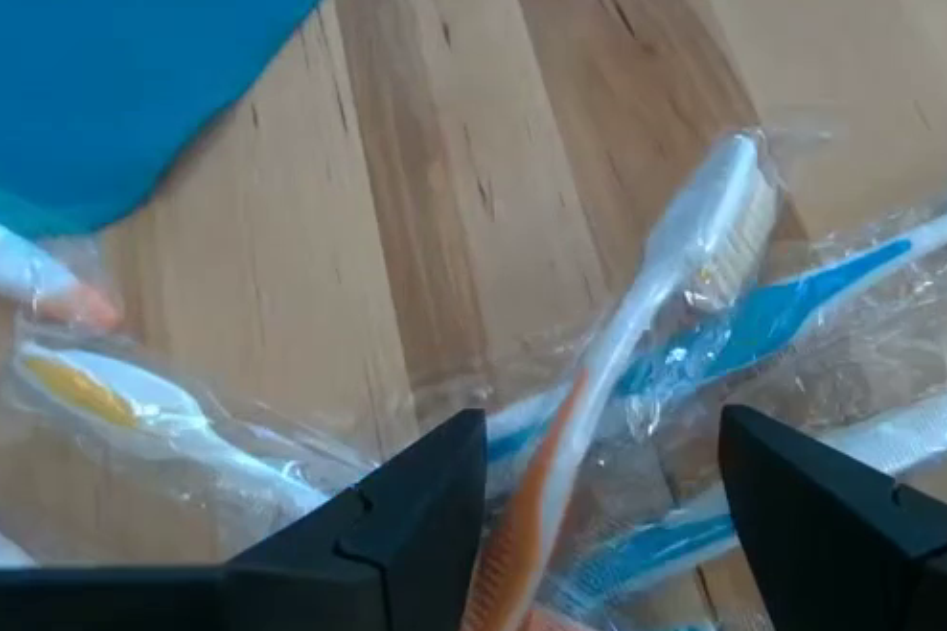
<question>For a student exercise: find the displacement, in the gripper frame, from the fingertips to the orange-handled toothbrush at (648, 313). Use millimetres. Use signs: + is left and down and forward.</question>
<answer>-5, -20, 4</answer>
